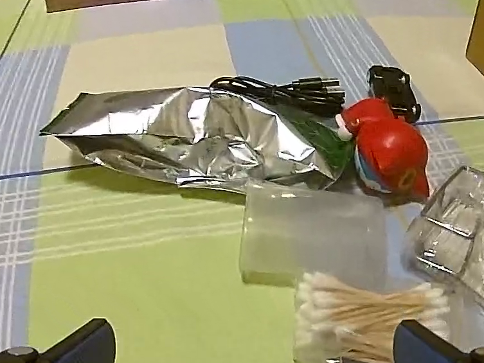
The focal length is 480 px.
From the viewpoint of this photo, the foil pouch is 277 millimeters away.
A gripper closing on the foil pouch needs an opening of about 60 millimeters.
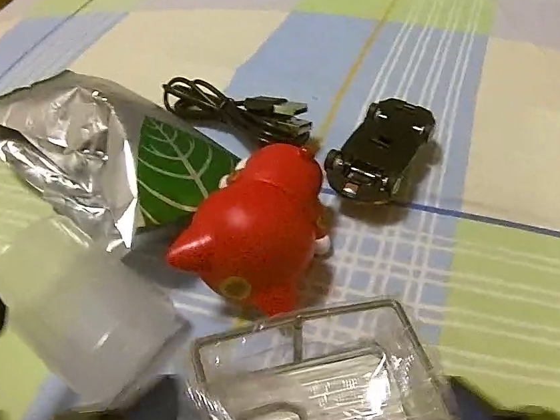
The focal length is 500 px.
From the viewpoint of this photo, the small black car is 209 millimeters away.
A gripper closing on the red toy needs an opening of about 44 millimeters.
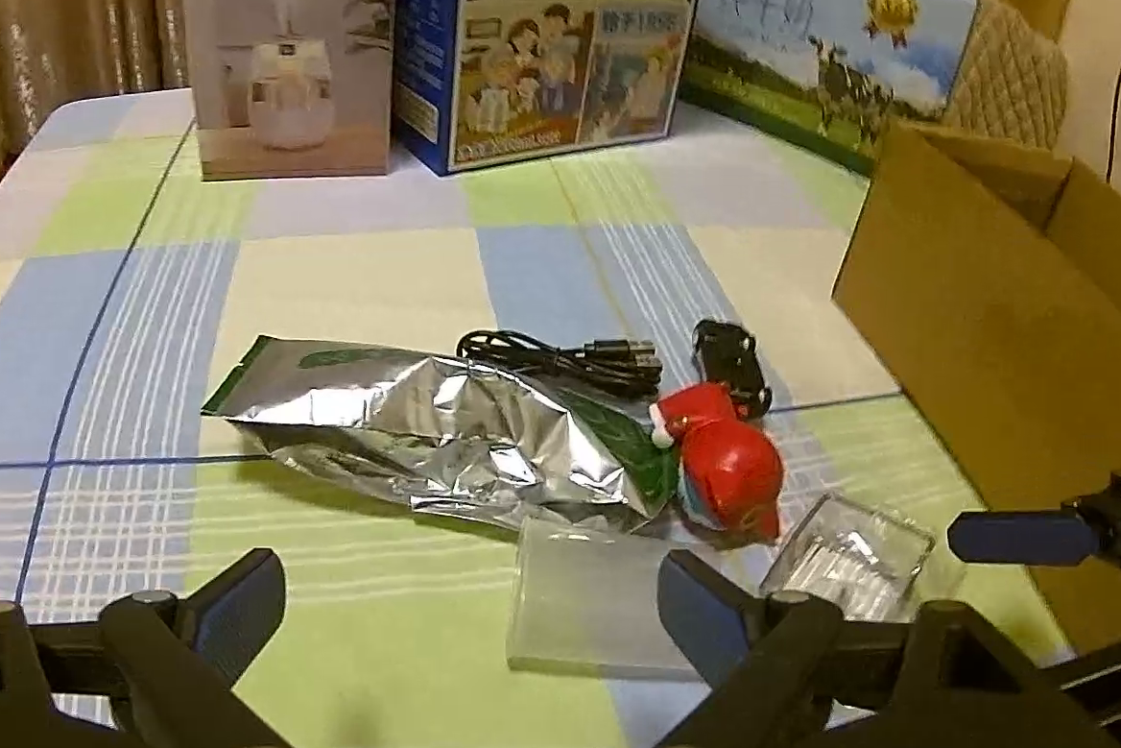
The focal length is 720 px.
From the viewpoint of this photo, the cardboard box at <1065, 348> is 237 millimeters away.
